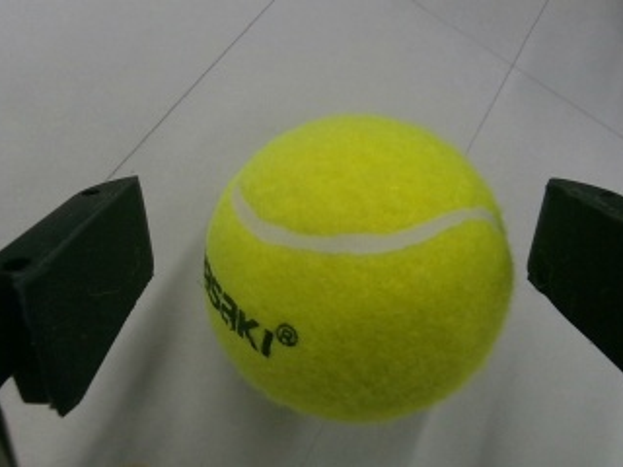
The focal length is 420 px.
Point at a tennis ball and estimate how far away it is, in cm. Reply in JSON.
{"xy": [357, 257], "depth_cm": 6.7}
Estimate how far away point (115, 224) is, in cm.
7.8
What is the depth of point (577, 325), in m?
0.081
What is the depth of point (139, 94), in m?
0.138
